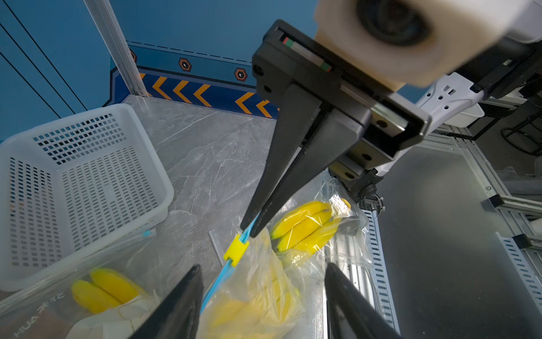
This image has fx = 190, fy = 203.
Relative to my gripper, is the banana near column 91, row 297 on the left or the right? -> Left, I think.
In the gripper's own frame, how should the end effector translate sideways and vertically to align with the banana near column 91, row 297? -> It's 30.0 cm left and 24.9 cm down in the gripper's frame.
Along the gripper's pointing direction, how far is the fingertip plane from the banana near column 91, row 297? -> It's 13.4 cm.
